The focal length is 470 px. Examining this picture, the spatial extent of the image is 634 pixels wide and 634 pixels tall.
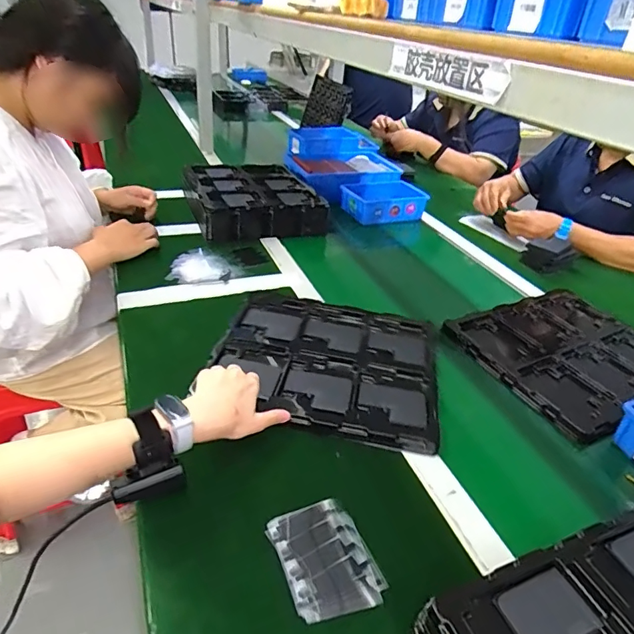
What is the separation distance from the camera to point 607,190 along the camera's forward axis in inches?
48.09

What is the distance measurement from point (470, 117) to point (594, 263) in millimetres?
826

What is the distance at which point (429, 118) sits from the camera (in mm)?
1941

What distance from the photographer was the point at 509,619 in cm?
35.9

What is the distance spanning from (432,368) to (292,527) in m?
0.332

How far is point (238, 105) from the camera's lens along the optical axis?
2.130 metres

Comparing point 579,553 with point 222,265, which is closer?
point 579,553

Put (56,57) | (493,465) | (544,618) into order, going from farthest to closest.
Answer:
(56,57)
(493,465)
(544,618)

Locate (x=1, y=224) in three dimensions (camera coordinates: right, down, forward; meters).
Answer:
(-0.497, -0.146, 0.746)

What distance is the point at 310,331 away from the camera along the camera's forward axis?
763 millimetres

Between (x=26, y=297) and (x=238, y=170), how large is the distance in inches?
24.27

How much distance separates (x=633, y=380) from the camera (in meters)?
0.738

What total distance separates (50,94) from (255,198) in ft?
1.418

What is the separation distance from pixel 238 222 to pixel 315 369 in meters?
0.485

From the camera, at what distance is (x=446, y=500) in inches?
20.91

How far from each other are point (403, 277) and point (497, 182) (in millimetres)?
380

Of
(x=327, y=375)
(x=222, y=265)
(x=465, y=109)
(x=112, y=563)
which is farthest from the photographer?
(x=465, y=109)

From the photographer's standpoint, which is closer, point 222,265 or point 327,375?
point 327,375

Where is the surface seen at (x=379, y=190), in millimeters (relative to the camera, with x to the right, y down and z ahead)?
(173, -347, 1300)

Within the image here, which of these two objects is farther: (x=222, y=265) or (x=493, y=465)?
(x=222, y=265)

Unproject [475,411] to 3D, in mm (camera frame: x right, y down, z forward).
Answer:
(213, 128, 638)

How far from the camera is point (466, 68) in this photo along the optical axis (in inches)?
18.61

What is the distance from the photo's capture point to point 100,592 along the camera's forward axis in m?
1.110
